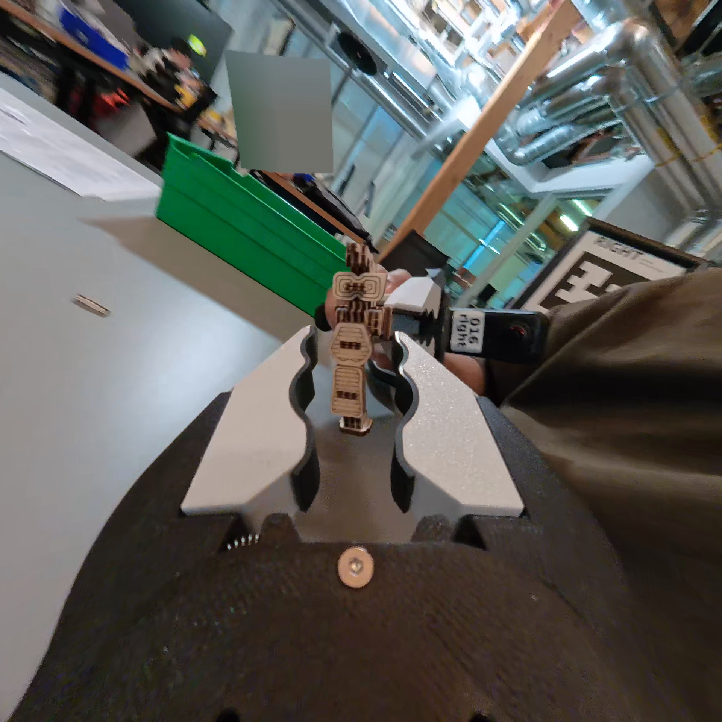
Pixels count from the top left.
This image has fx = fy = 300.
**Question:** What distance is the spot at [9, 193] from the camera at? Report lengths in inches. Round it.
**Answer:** Around 10 inches.

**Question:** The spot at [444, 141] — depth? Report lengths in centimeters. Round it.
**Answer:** The spot at [444, 141] sits about 455 centimeters away.

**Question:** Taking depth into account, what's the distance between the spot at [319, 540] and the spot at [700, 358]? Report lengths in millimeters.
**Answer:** ~295 millimeters

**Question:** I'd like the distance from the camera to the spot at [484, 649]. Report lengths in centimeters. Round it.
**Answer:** It's 4 centimeters away.

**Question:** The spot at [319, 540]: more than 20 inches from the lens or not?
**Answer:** no

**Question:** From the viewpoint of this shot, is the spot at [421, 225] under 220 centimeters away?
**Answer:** no

